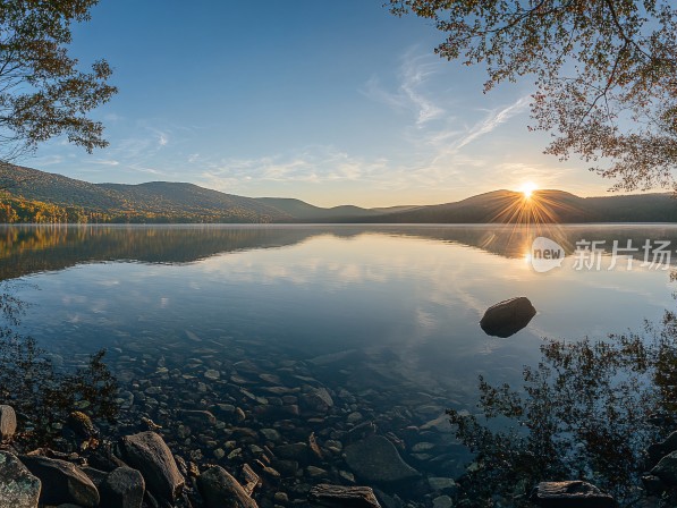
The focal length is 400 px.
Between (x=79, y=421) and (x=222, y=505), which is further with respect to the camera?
(x=79, y=421)

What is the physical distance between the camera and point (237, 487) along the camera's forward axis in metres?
8.00

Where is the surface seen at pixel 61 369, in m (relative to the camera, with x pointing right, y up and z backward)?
(-10.19, -4.23, -14.36)

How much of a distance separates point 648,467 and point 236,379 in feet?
39.6

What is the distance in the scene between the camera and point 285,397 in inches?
518

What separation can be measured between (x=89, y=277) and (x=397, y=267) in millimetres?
35281

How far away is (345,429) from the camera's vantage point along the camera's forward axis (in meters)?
11.3

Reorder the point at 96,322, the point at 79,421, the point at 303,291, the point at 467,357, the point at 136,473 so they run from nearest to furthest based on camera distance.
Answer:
the point at 136,473 < the point at 79,421 < the point at 467,357 < the point at 96,322 < the point at 303,291

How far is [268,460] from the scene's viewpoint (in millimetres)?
9577

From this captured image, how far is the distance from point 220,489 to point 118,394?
670cm

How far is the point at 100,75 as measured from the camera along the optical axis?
98.2ft

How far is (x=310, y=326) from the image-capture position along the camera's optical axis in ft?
74.8

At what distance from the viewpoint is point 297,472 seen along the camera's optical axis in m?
9.23

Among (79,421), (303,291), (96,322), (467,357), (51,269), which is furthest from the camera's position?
(51,269)

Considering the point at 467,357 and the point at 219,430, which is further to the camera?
the point at 467,357

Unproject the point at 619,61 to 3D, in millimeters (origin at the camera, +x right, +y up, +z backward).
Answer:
(10827, 7413, -15591)

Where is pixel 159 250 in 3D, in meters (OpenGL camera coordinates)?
(-35.54, 0.79, -77.75)

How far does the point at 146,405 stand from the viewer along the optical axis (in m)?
11.9

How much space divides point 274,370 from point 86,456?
24.7ft

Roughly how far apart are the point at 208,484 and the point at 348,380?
7.70m

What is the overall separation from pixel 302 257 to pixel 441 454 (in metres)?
53.0

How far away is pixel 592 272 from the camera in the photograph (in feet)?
154

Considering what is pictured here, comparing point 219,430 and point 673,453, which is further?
point 219,430
